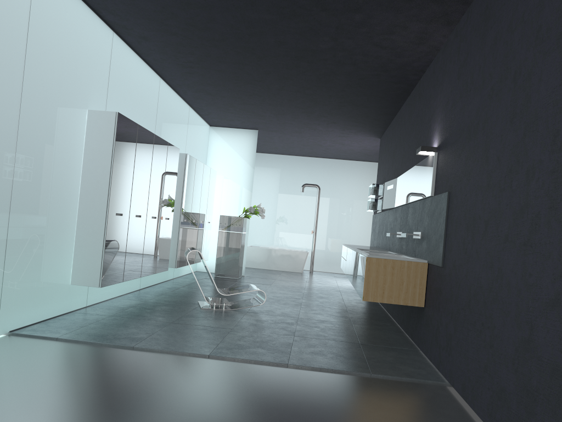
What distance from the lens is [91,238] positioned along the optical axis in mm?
6105

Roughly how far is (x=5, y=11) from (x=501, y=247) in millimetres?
4740

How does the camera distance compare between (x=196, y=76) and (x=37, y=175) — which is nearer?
(x=37, y=175)

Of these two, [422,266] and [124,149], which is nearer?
[422,266]

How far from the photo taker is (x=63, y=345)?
4.73 metres

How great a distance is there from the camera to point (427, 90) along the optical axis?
684 cm

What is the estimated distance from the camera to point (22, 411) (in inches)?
123

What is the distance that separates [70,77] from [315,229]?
10.6 m

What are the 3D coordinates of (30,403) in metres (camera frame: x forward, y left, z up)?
(3.27, 1.68, -1.22)

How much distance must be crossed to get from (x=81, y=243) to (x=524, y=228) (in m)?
5.03

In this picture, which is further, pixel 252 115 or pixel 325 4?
pixel 252 115

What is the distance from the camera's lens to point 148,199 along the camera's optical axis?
7478mm

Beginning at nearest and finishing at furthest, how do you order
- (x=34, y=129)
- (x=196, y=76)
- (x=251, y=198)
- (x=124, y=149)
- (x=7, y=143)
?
(x=7, y=143), (x=34, y=129), (x=124, y=149), (x=196, y=76), (x=251, y=198)

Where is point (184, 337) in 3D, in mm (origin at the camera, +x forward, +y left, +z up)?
(5403, 1069, -1287)

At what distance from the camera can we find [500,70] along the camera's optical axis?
3950 mm

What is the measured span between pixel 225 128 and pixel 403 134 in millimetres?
5371

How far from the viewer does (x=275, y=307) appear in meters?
8.04

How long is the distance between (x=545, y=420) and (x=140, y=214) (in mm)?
5838

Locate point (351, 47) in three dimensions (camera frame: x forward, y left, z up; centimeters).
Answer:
(647, -94, 231)

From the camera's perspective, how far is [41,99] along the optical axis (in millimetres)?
5147

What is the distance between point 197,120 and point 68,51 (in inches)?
230

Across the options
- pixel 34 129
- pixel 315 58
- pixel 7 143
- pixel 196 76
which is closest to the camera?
pixel 7 143

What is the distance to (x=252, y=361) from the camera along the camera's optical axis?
475cm
